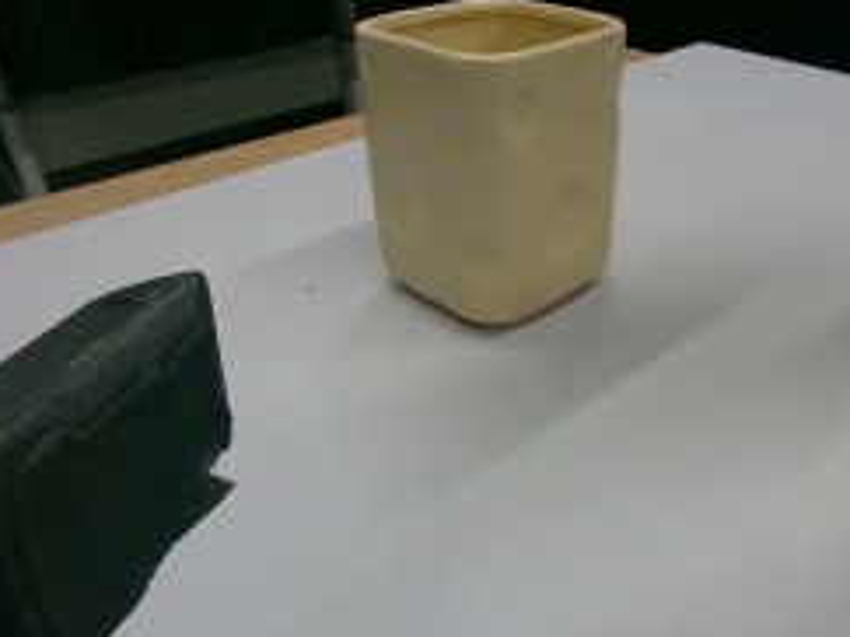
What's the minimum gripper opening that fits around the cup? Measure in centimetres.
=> 9.8 cm
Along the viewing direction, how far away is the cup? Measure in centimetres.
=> 24.6 cm
